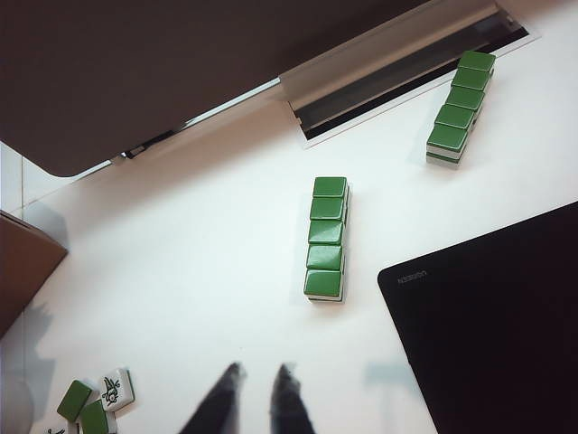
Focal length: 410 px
How far from the camera would you say the mahjong wall at pixel <326, 238> is?
=> Roughly 522 millimeters
Pixel <60, 82> further away than pixel <314, 71>?
=> No
Does the camera see pixel <224, 340> from a shorter distance than pixel <337, 146>?
=> Yes
What's the distance from my viewpoint to pixel <384, 86>?
=> Roughly 665 millimeters
what depth is pixel <472, 298> at
=> Roughly 483 millimeters
From where this photo was taken, how far away is pixel <464, 85>?
=> Roughly 569 millimeters
I need the actual distance from the mahjong wall at pixel <326, 238> to pixel <337, 146>, not the on-screen one.
=> Roughly 181 millimeters
Tell me the distance between pixel <464, 85> and pixel <60, 82>.
=> Roughly 555 millimeters
